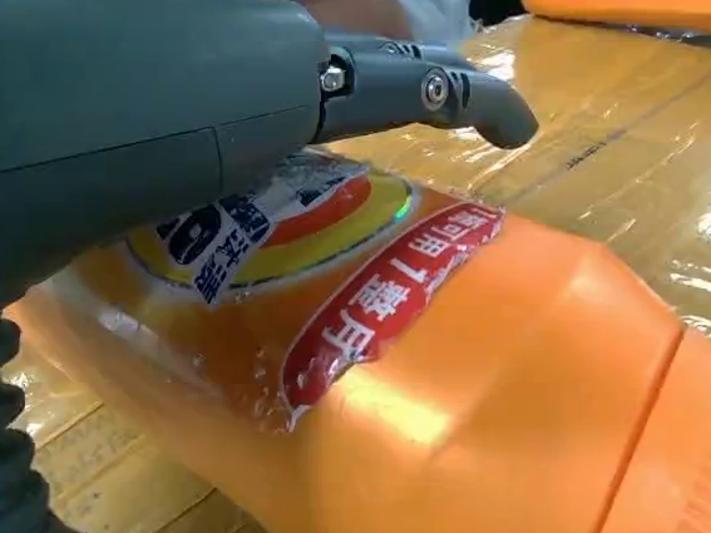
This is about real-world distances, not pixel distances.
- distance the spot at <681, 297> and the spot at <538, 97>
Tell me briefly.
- Roughly 0.147 metres.
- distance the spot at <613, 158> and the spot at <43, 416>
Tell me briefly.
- Roughly 0.243 metres.
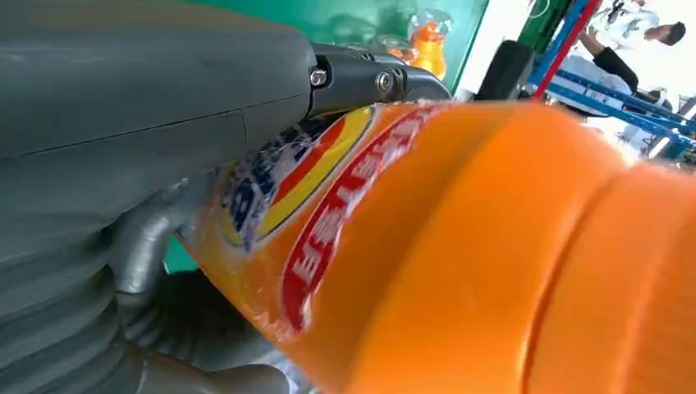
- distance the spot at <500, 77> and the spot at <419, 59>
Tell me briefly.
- Roughly 0.728 metres.
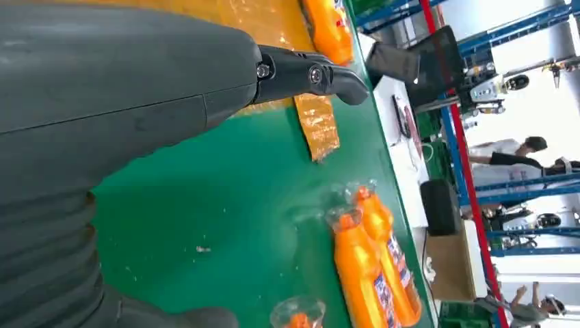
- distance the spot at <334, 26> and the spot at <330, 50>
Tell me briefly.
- Roughly 0.045 metres.
